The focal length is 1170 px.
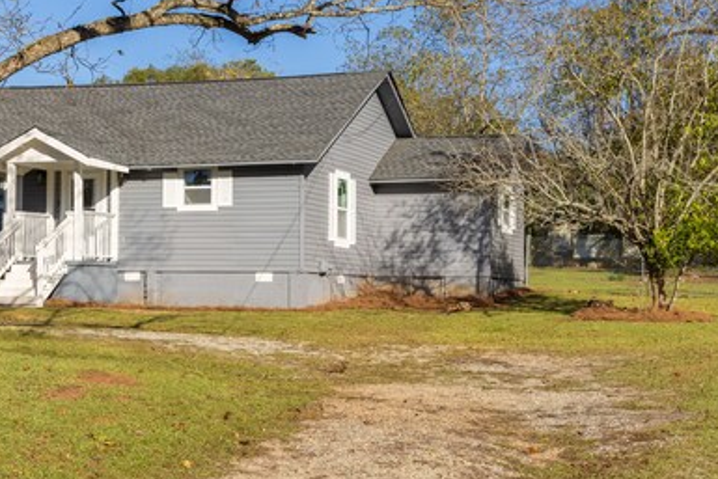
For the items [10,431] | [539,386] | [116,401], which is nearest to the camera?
[10,431]

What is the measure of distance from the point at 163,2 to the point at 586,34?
16.2m

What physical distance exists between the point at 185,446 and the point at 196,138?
1895cm

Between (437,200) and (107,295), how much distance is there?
29.0 ft

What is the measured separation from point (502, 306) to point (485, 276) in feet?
6.02

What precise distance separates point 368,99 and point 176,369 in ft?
53.3

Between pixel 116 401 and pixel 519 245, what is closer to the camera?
pixel 116 401

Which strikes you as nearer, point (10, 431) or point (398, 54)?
point (10, 431)

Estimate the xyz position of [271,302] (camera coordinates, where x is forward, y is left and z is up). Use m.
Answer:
(27.27, 2.04, -1.48)

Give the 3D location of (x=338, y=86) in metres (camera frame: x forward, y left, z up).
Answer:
(30.64, 0.53, 3.99)

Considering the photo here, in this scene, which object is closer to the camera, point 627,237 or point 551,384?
point 551,384

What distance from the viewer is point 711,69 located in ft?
86.6

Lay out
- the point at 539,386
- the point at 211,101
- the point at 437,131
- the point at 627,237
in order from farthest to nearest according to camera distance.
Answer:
the point at 437,131, the point at 211,101, the point at 627,237, the point at 539,386

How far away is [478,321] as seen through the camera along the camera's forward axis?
24565 mm

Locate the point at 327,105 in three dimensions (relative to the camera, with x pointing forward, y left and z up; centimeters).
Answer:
(2952, 80, 337)

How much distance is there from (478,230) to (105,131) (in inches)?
391

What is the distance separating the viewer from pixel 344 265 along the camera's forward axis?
96.0ft

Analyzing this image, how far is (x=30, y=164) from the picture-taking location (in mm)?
27991

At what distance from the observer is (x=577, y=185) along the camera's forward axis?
27119mm

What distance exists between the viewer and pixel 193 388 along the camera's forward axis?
13106 millimetres

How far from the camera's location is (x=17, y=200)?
29455mm

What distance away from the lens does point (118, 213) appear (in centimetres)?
2860

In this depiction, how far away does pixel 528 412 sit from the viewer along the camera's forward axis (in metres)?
13.4
